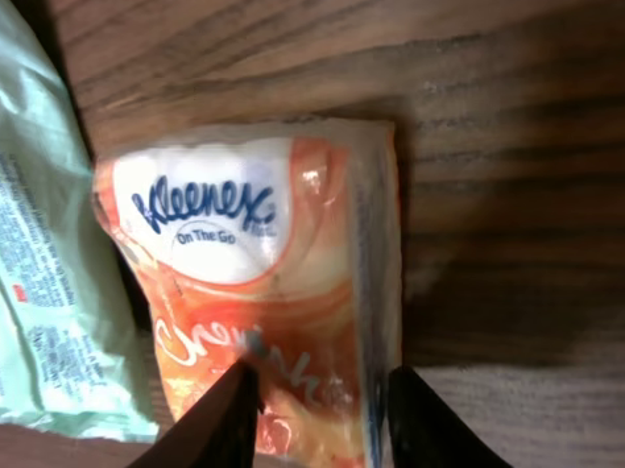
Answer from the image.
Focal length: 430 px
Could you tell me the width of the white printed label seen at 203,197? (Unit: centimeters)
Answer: 2.5 centimeters.
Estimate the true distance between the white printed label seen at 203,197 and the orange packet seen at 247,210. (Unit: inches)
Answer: 0.3 inches.
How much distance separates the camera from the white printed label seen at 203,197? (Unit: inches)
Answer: 2.9 inches.
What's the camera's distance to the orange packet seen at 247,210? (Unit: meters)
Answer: 0.072 meters.
